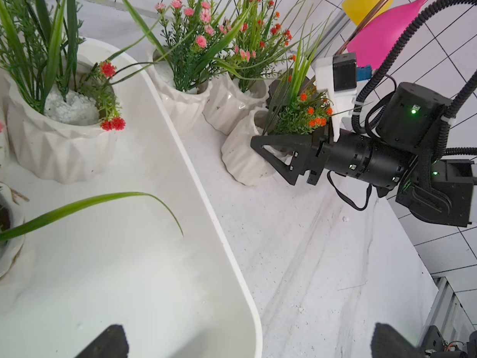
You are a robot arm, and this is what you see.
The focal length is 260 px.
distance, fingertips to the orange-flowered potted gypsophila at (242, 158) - 297 mm
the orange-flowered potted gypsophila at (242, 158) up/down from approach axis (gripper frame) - 45 mm down
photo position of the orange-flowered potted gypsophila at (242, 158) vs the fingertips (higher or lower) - higher
